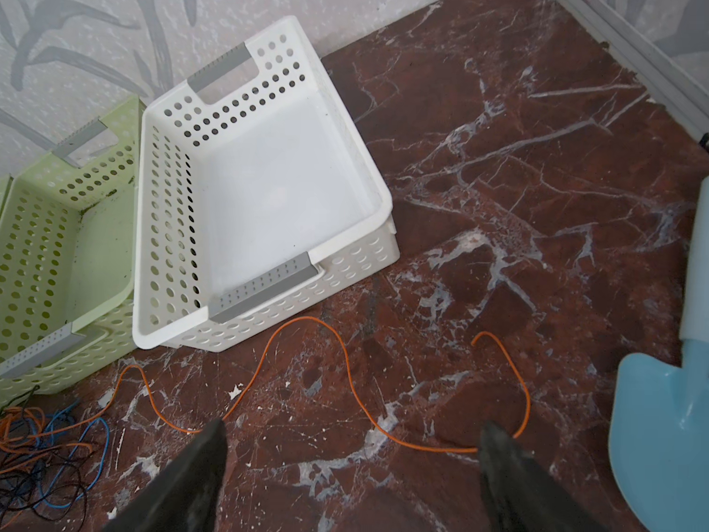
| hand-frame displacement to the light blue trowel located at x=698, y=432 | Right by 18.6 cm / down by 6.8 cm / forward by 5.0 cm |
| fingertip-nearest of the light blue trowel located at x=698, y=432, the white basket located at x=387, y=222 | The white basket |
